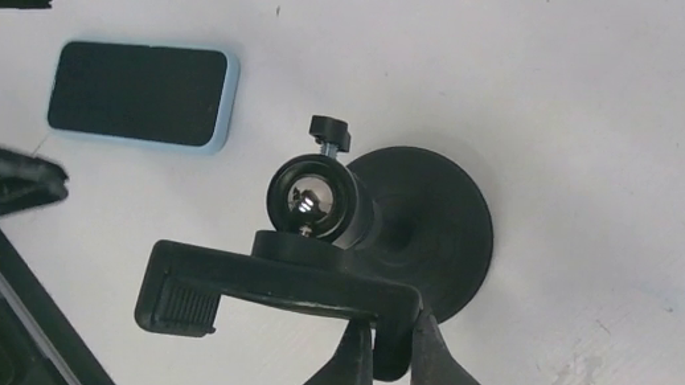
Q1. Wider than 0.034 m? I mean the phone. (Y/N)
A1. Y

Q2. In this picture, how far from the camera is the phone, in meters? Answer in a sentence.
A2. The estimated depth of the phone from the camera is 0.363 m.

